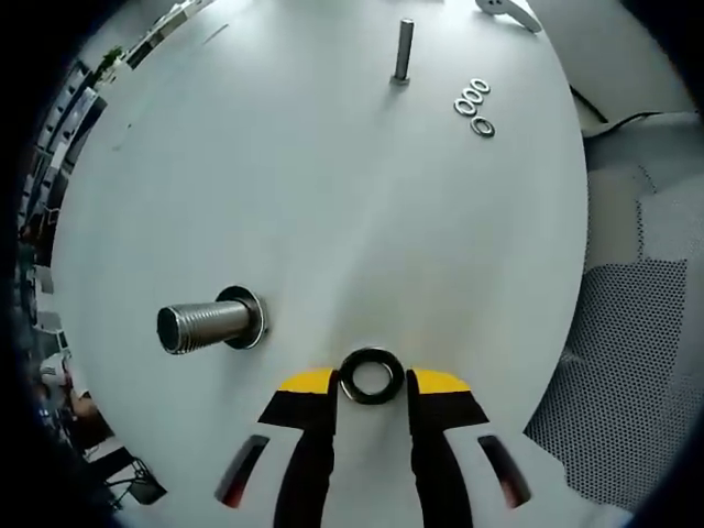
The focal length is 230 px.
the surface at 265,356 depth (from camera):
123 mm
line length the surface at 524,239 to the surface at 557,294:
48 mm
closest to lens, the surface at 564,292 or the surface at 442,395:
The surface at 442,395
estimated depth of the surface at 543,207:
131 mm
